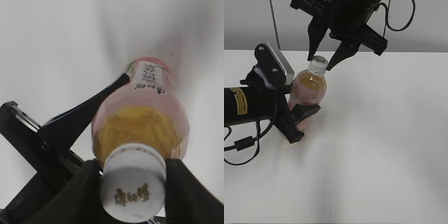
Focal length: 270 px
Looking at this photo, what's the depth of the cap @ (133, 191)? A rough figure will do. 11 cm.
